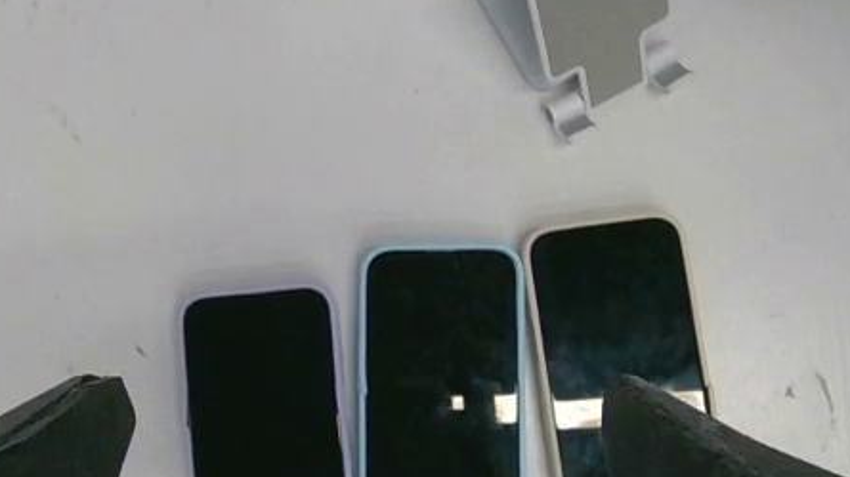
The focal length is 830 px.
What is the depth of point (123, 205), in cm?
40.9
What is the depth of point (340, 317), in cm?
39.5
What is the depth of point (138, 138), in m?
0.41
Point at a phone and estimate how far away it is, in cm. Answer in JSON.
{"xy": [258, 336], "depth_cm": 38.9}
